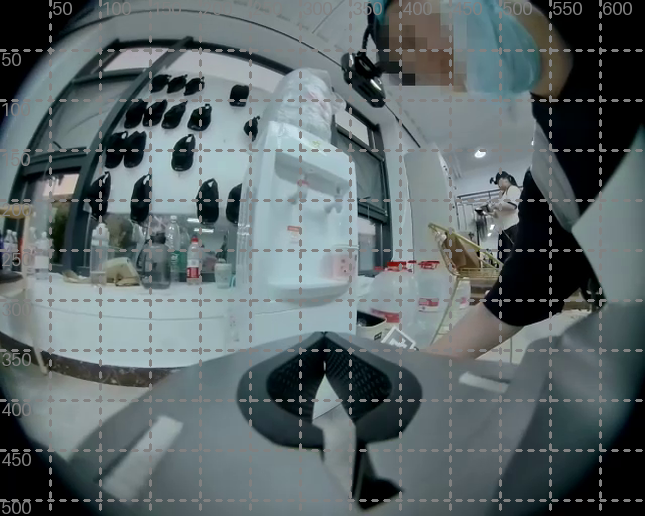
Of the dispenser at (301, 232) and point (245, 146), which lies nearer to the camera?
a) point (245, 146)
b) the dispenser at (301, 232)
b)
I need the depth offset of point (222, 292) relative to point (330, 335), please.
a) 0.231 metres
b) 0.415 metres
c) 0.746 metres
b)
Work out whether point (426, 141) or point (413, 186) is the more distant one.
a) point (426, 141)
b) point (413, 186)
a)
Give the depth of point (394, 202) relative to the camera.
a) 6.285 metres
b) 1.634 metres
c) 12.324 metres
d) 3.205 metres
b)
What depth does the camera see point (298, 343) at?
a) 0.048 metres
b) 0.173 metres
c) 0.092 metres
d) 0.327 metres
c)
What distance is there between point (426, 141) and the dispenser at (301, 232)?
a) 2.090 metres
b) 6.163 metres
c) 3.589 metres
c)
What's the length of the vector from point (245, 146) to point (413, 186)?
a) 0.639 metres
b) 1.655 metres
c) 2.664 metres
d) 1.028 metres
b)
